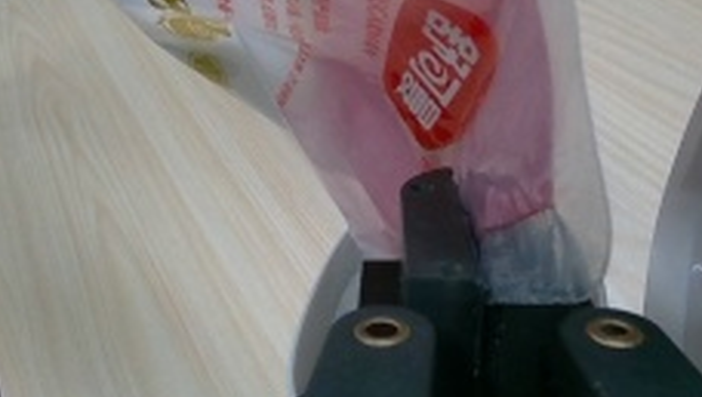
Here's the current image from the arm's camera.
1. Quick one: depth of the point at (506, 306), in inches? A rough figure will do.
3 in
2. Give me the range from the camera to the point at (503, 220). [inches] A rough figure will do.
4 in
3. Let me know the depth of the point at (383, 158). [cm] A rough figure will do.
14 cm
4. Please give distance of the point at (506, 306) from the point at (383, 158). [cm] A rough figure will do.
6 cm
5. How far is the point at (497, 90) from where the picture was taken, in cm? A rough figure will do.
10 cm
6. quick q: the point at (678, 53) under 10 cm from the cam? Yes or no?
no
